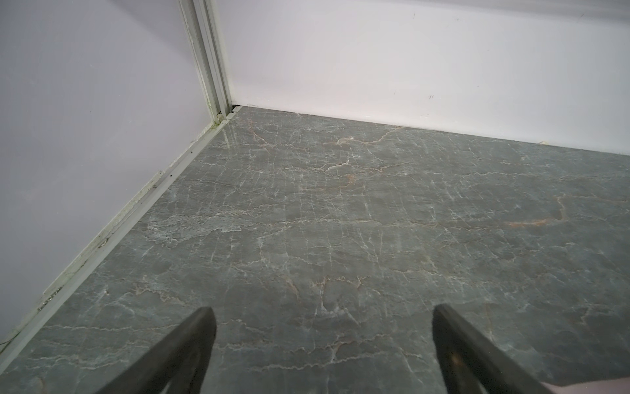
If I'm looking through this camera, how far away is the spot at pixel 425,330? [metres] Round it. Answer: roughly 0.18 metres
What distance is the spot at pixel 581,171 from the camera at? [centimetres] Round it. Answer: roughly 33 centimetres
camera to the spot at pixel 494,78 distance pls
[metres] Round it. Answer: roughly 0.36 metres
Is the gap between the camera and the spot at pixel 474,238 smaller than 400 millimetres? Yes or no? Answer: yes
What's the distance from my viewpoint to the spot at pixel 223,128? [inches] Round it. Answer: roughly 15 inches
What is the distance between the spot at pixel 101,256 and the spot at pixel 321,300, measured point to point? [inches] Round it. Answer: roughly 8 inches
